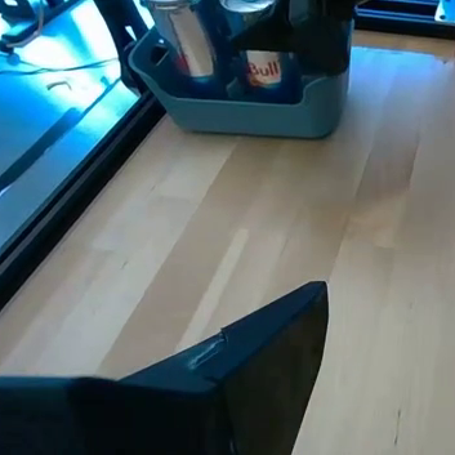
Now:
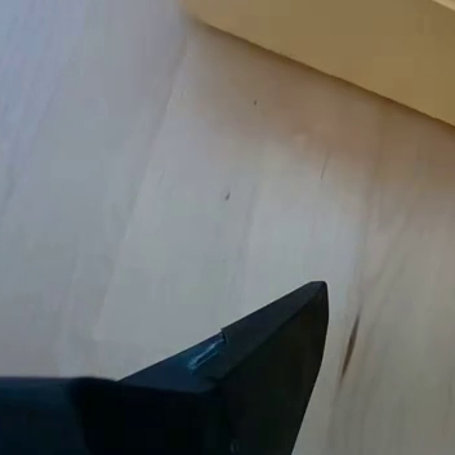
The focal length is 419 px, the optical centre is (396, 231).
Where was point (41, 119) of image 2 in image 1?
[432, 398]
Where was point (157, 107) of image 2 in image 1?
out of view
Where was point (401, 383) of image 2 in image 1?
out of view
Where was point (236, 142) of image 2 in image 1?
out of view
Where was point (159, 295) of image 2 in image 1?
out of view
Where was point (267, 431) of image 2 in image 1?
on the gripper
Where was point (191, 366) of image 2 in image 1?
on the gripper
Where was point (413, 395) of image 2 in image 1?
out of view
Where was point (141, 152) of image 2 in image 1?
out of view
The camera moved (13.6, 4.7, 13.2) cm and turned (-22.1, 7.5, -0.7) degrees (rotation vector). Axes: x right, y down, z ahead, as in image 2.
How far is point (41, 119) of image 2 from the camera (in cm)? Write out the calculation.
In image 1: (432, 398)
Lens distortion: too large to triangulate
Depth ~ 17.6 cm
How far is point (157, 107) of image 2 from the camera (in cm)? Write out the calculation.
In image 1: out of view, so can't triangulate
Depth ~ 18.5 cm
